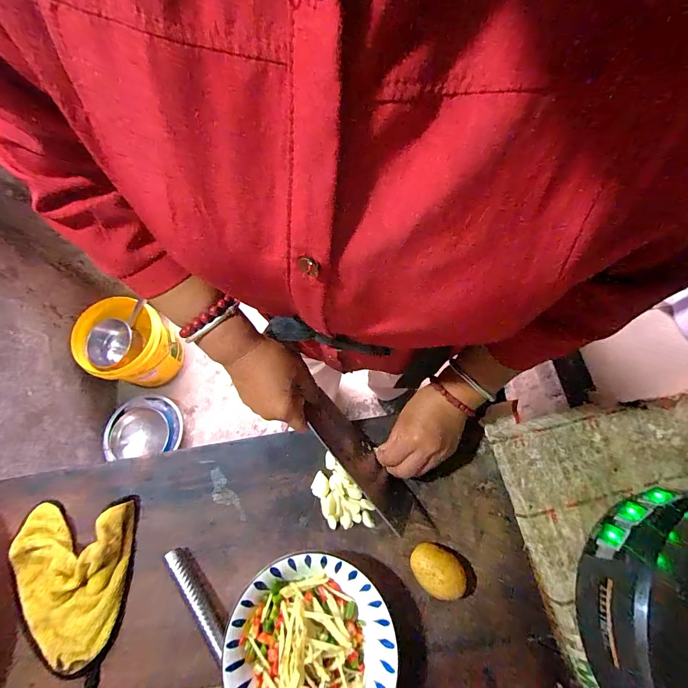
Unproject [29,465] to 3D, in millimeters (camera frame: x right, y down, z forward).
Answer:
(-816, 314, 890)

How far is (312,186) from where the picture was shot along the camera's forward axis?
0.15m

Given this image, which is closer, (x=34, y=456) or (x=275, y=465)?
(x=275, y=465)

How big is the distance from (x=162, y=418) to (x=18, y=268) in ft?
1.94

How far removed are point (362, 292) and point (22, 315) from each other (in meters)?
1.17

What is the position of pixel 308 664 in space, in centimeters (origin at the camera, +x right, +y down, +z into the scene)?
(-3.7, 32.4, 35.2)

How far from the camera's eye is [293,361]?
0.38 m

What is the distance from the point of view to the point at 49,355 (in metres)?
1.01

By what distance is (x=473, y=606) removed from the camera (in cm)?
41.5

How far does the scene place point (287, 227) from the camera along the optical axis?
170mm

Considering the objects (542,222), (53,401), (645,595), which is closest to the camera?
(542,222)

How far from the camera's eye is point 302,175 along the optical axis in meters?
0.15

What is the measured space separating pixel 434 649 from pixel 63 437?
3.631ft

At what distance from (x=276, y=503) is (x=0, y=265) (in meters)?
1.02

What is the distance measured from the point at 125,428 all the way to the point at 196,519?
0.89m

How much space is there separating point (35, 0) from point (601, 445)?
1.932 feet

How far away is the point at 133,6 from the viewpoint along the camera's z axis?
12.1 cm

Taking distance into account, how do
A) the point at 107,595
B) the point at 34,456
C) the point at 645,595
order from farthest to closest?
the point at 34,456, the point at 107,595, the point at 645,595

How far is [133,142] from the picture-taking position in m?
0.16

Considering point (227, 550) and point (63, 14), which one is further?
point (227, 550)

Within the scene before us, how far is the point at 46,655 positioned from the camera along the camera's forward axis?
1.293 ft

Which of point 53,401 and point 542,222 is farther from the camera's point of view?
point 53,401

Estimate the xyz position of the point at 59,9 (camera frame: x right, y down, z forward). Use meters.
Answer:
(-0.109, -0.128, 0.131)
